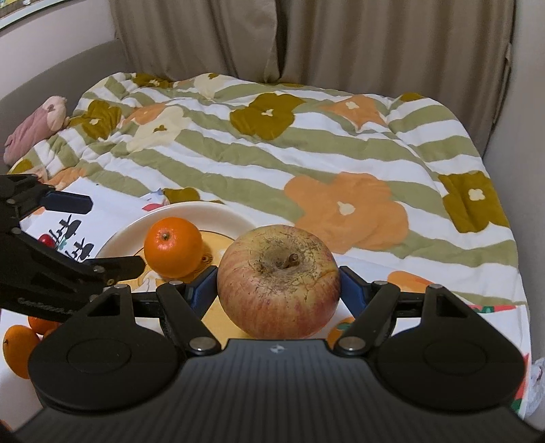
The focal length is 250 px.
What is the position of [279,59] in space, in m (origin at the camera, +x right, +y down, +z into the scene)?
(0.017, -0.660, 0.986)

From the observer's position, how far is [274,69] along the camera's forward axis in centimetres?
99.4

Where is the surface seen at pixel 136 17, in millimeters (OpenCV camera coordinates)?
(-850, -1168, 1033)

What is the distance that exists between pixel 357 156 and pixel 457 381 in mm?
640

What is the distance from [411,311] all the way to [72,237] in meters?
0.392

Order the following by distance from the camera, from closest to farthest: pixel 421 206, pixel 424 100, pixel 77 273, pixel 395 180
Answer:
1. pixel 77 273
2. pixel 421 206
3. pixel 395 180
4. pixel 424 100

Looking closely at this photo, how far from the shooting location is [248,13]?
0.816 metres

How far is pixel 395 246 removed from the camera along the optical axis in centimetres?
46.2

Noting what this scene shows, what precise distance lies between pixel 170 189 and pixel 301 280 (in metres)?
0.604

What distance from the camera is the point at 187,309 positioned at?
0.075m

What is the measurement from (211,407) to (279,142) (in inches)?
28.42

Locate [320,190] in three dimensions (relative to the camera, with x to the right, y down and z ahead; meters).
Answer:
(0.103, -0.043, 0.577)

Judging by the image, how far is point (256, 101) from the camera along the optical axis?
2.937 feet

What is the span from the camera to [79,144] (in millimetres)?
788

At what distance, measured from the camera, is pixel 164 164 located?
70.4cm

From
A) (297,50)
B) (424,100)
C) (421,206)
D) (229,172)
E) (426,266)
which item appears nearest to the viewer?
(426,266)

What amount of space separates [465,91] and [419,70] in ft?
0.813

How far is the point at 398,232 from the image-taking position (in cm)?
47.5

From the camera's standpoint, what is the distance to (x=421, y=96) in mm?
767

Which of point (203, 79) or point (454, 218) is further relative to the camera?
point (203, 79)

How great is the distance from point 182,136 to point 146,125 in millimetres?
259

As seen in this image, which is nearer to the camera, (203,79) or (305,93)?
(305,93)

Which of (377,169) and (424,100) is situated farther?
(424,100)
